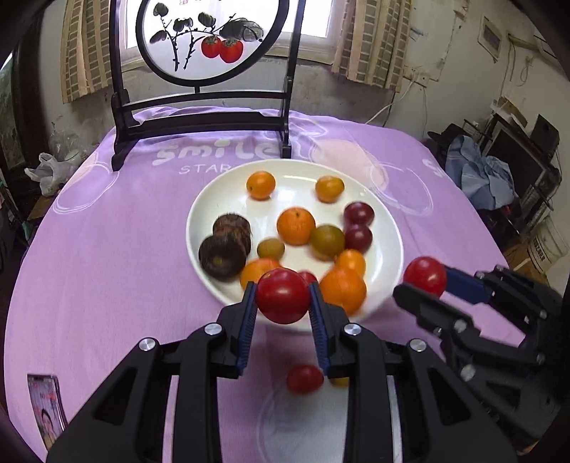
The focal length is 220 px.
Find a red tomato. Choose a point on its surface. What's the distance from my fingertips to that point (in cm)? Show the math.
Where the fingertips would meet: pixel (281, 291), depth ≈ 13.1 cm
Red tomato: pixel (283, 296), depth ≈ 10.4 cm
Forward = object depth - fingertip depth = 10.4 - 13.1 = -2.7 cm
Right of the fingertips ≈ 0.1 cm
Down from the fingertips ≈ -0.5 cm
Total distance = √(forward² + right² + down²) = √((-2.7)² + 0.1² + (-0.5)²) = 2.7 cm
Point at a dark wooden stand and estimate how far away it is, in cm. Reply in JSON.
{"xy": [200, 118], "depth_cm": 36.9}
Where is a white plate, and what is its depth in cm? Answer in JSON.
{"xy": [385, 210], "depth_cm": 28.0}
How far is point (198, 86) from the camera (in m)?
0.31
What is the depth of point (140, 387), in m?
0.04
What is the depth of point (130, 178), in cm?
30.5
